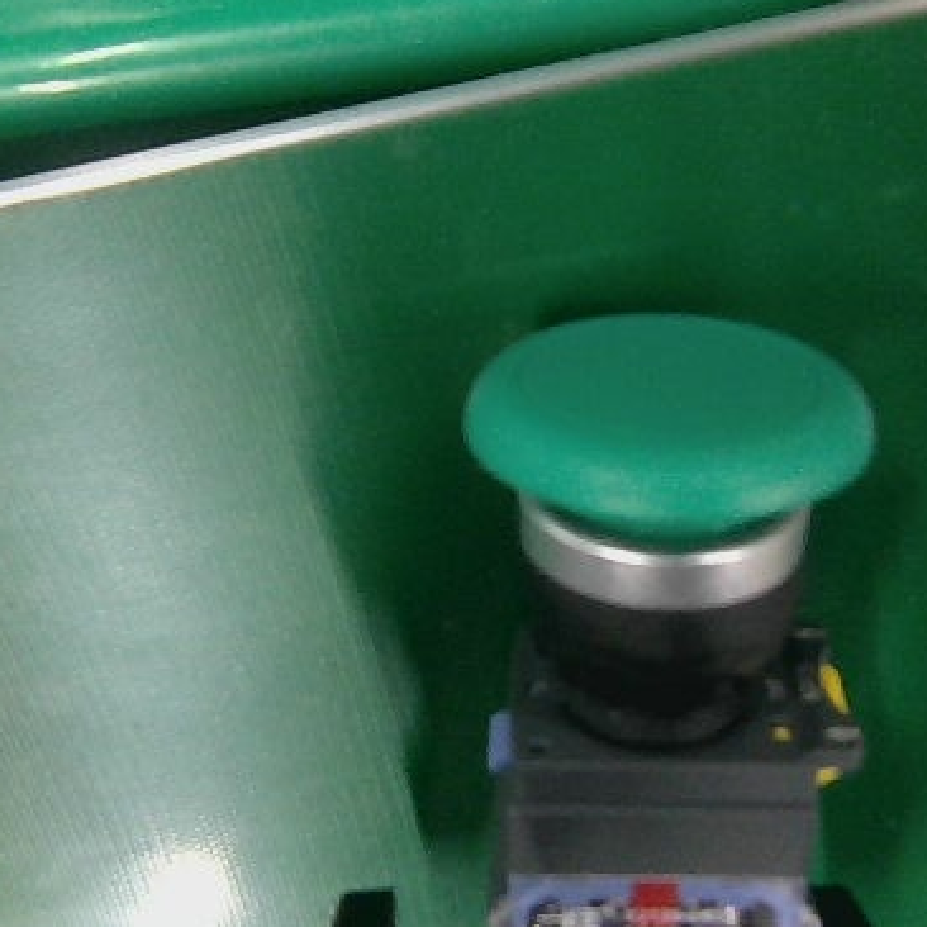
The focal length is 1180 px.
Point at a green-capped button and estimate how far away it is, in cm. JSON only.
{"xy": [654, 426], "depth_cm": 11.0}
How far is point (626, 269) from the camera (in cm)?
12.7
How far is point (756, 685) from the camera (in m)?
0.12
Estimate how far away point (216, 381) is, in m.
0.13
